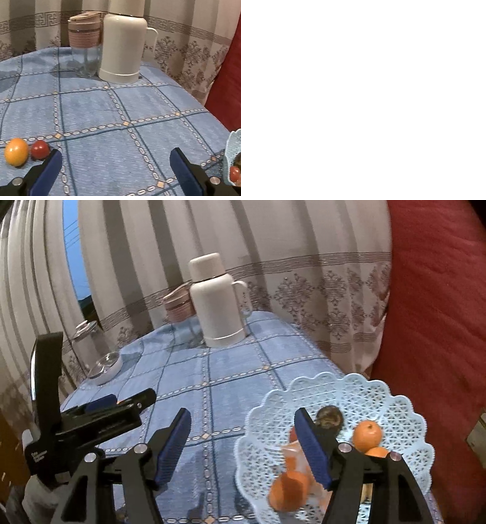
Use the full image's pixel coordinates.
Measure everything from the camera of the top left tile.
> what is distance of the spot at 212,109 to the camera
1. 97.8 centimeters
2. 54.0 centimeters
1
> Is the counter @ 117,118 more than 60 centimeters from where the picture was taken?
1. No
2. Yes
1
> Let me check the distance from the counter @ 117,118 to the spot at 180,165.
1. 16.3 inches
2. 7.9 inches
2
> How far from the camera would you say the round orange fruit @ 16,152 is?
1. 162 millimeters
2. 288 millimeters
1
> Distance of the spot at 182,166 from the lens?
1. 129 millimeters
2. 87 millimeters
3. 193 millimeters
2
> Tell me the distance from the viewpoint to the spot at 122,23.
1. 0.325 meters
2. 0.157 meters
1
